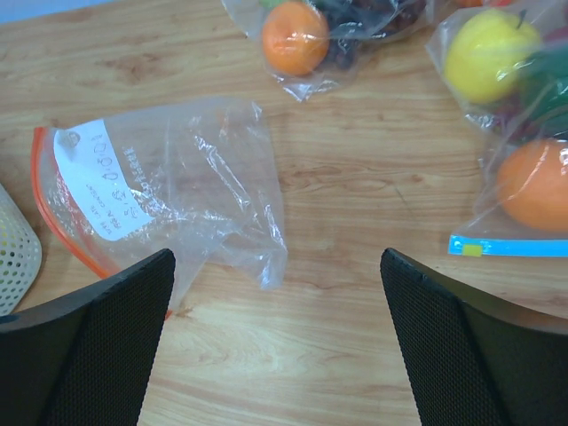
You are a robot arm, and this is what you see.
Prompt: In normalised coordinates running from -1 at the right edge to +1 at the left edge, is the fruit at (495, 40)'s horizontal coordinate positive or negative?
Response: Negative

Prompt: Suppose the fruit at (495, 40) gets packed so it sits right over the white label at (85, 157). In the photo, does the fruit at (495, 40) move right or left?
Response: Left

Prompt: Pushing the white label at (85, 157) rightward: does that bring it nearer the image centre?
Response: Yes

